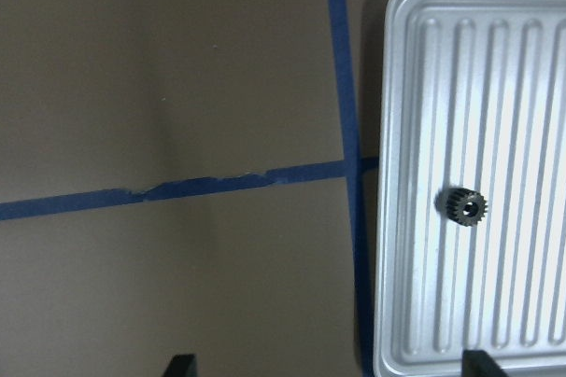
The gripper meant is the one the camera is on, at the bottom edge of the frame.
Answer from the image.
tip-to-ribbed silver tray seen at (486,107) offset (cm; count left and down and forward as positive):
(-10.0, -10.4, +10.6)
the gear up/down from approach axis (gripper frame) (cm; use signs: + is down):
-4.7
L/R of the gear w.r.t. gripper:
right
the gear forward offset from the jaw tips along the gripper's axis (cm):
9.9
